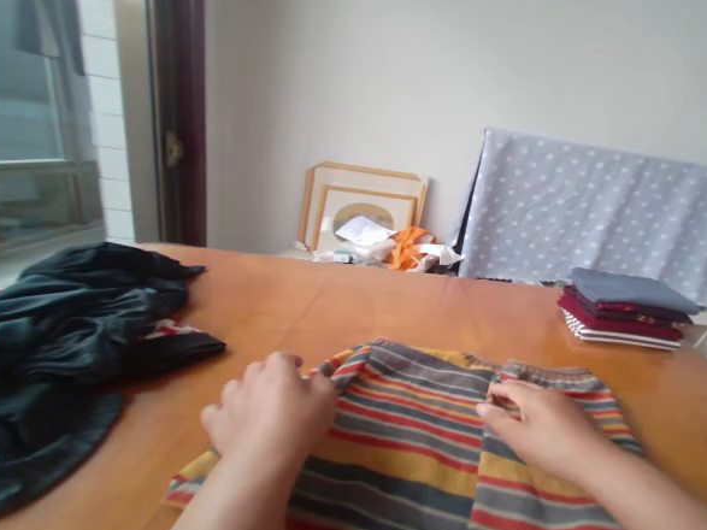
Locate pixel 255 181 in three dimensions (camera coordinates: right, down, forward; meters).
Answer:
(-0.398, -0.487, 1.803)

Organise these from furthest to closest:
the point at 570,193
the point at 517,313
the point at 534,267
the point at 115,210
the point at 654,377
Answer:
1. the point at 115,210
2. the point at 534,267
3. the point at 570,193
4. the point at 517,313
5. the point at 654,377

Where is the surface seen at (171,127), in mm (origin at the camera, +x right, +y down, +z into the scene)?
(-532, -566, 1335)

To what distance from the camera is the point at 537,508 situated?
312 millimetres

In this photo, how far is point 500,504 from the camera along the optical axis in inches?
12.46

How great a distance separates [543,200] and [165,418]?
52.35 inches

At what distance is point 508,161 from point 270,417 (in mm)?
1276

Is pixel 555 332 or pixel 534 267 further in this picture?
pixel 534 267

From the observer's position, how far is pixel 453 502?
335 mm

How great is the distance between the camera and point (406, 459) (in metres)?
0.372

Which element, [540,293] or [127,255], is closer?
[127,255]

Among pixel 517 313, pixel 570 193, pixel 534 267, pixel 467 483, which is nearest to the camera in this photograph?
pixel 467 483

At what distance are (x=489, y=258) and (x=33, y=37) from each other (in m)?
2.396

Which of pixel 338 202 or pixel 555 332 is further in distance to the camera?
pixel 338 202

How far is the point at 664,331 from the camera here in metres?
0.578

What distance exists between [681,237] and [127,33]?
207.9 centimetres

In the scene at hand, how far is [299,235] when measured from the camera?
180.3 cm

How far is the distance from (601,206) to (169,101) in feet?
4.952

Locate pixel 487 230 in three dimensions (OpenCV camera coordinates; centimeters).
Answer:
(50.6, -17.5, 137.5)

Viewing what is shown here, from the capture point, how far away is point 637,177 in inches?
47.66

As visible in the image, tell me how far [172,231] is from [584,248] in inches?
60.65

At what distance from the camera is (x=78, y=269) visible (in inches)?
25.19

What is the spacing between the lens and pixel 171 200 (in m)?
1.471
